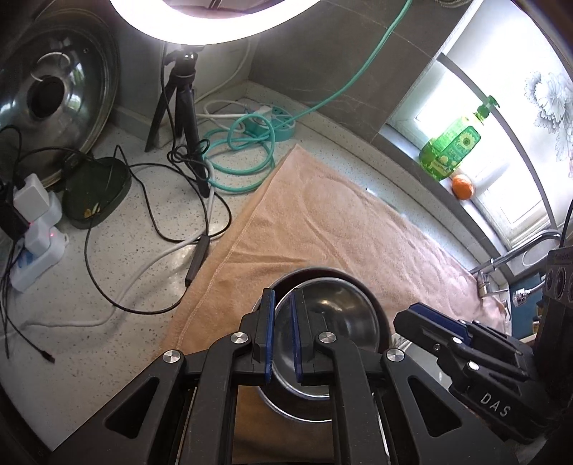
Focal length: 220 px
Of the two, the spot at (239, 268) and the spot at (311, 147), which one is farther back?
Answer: The spot at (311, 147)
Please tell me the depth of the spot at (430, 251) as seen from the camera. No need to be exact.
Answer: Around 39 cm
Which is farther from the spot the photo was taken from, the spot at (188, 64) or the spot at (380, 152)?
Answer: The spot at (380, 152)
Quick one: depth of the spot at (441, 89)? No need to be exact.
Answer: Around 37 cm
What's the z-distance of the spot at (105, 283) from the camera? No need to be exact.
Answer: Around 21 cm
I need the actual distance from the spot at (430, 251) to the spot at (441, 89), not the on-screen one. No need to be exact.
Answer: Around 44 cm
